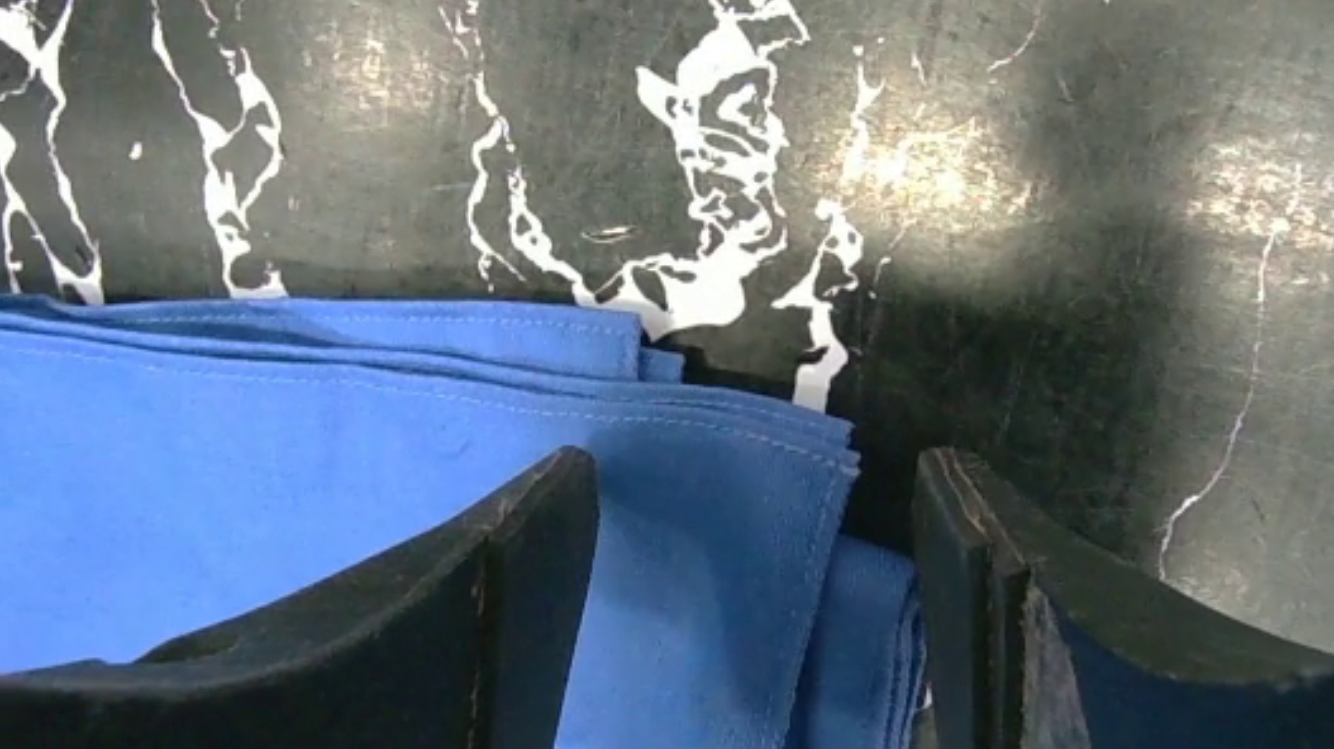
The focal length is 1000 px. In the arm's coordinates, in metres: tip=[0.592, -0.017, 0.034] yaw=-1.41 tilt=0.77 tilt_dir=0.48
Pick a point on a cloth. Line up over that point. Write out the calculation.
Cloth: at (206, 456)
Spot straight below the gripper: (753, 464)
Error right in the image ~ -0.100 m
Error up in the image ~ -0.006 m
Image right, in the arm's axes = (cos(yaw), sin(yaw)) = (cos(-1.41), sin(-1.41)) = (0.160, -0.987)
Image up, in the arm's axes = (-sin(yaw), cos(yaw)) = (0.987, 0.160)
Move = error right * image right + error up * image up = -0.100 * (0.160, -0.987) + (-0.006) * (0.987, 0.160) = (-0.022, 0.098) m
Target = tip + move = (0.592, -0.017) + (-0.022, 0.098) = (0.570, 0.081) m
Length of the move = sqrt((-0.022)**2 + 0.098**2) = 0.100 m
Lined up already (within 0.02 m)? 0.100 >= 0.02, so no
